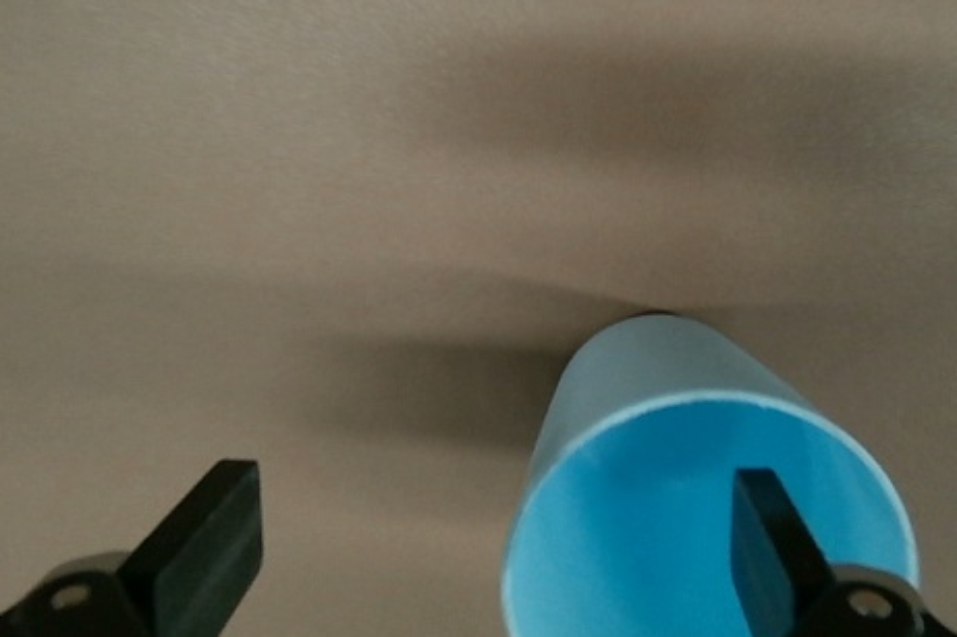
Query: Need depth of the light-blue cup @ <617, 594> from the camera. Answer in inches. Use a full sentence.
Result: The range from the camera to the light-blue cup @ <617, 594> is 7.5 inches.
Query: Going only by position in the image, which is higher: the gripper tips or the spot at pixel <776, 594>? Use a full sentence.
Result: The gripper tips are higher in the image.
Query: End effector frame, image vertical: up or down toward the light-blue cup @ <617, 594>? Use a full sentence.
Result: Judging by the wrist camera, the tool tip reaches alignment with the light-blue cup @ <617, 594> by moving down.
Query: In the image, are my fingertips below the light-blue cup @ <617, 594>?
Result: No.
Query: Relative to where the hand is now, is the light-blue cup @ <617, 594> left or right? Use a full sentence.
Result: With the gripper as reference, the light-blue cup @ <617, 594> sits to the right.
